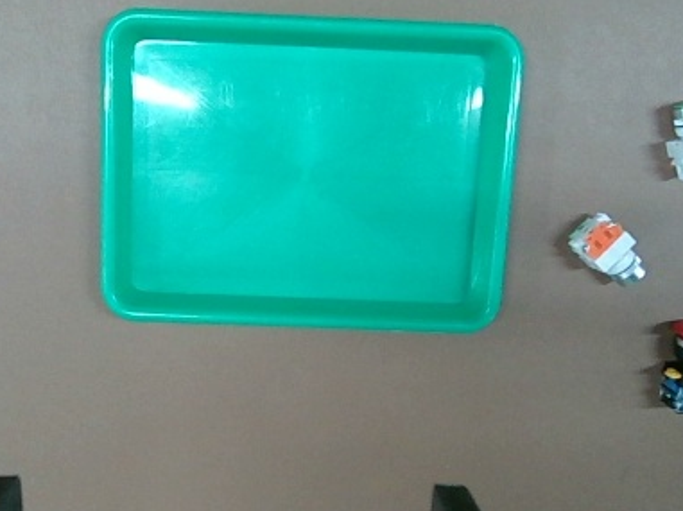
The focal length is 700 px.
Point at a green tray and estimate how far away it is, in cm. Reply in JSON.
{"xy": [307, 173], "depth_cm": 59.3}
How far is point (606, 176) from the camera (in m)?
0.599
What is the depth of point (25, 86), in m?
0.577
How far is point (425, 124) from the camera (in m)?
0.587
